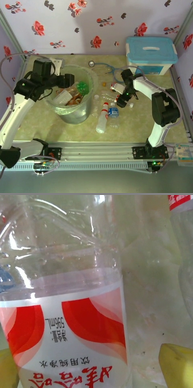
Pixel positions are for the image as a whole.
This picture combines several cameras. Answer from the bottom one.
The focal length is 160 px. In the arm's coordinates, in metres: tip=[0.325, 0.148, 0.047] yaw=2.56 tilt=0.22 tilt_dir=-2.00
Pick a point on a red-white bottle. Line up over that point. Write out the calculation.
Red-white bottle: pixel (63, 327)
Going straight down, the gripper lands at: (90, 353)
Gap right in the picture: about -0.009 m
Gap up in the picture: about 0.030 m
Picture right, in the arm's axes = (cos(yaw), sin(yaw)) = (cos(2.56), sin(2.56)) = (-0.836, 0.549)
Picture up, in the arm's axes = (-sin(yaw), cos(yaw)) = (-0.549, -0.836)
Move = gap right * picture right + gap up * picture up = -0.009 * (-0.836, 0.549) + 0.030 * (-0.549, -0.836) = (-0.009, -0.030) m
Goal = tip + move = (0.325, 0.148) + (-0.009, -0.030) = (0.316, 0.118) m
Length of the move = sqrt((-0.009)^2 + (-0.030)^2) = 0.031 m
Lined up to begin with (within 0.02 m)? 0.031 >= 0.02, so no
